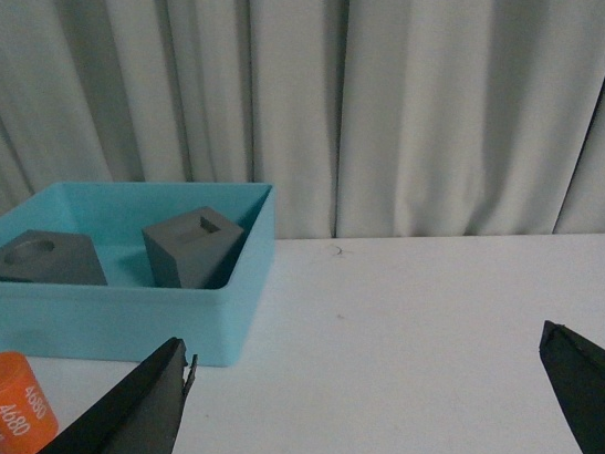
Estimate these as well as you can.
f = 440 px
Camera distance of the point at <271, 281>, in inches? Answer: 22.5 in.
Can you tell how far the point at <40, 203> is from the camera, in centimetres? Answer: 58.4 cm.
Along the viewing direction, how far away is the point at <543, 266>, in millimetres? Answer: 585 mm.
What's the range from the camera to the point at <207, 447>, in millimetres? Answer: 367 mm.
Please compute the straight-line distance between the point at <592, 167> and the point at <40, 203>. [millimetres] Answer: 737 mm.
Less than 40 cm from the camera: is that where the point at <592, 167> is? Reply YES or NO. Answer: NO.
